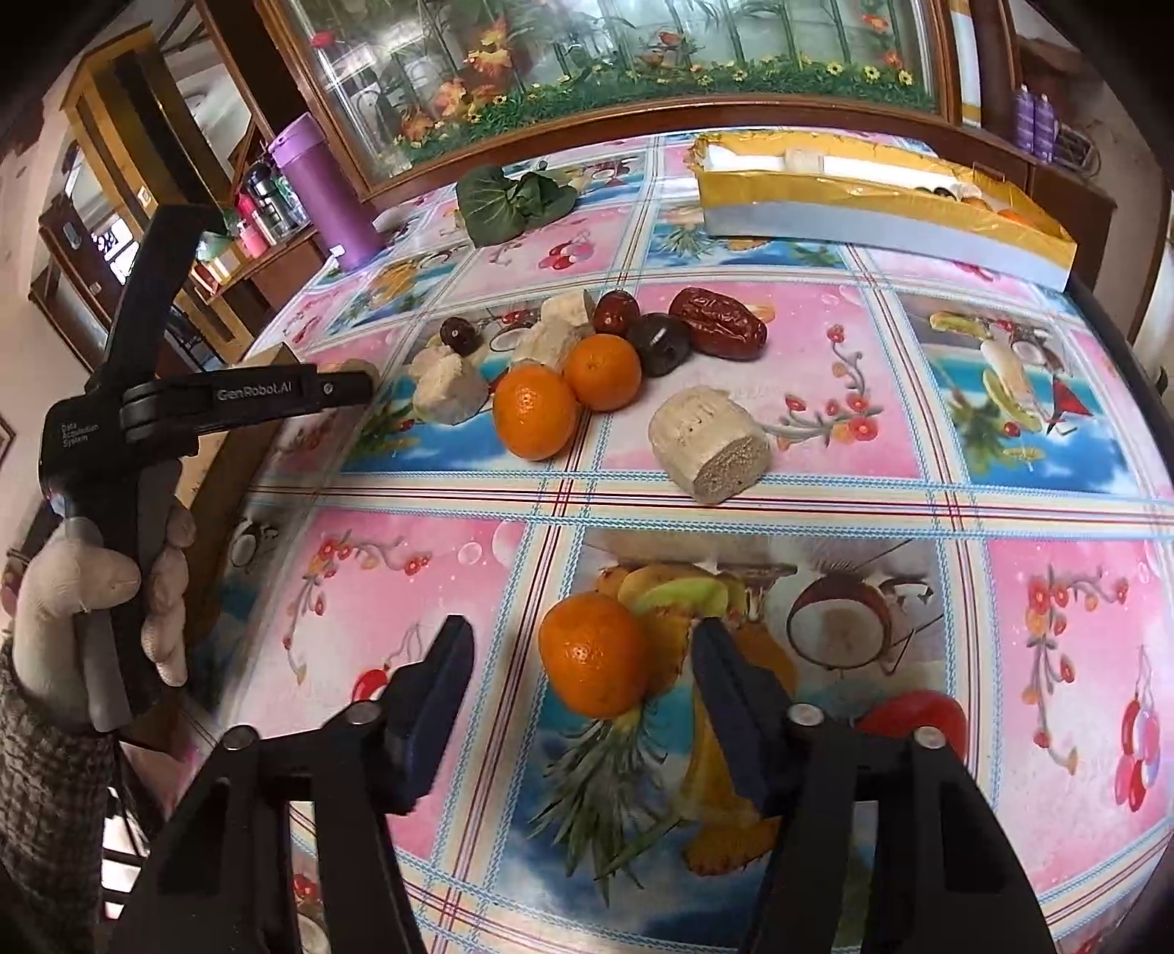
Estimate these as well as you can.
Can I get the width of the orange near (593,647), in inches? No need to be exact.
~1 inch

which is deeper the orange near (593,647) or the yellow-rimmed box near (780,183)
the yellow-rimmed box

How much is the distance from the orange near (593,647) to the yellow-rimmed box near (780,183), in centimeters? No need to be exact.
~26 centimeters

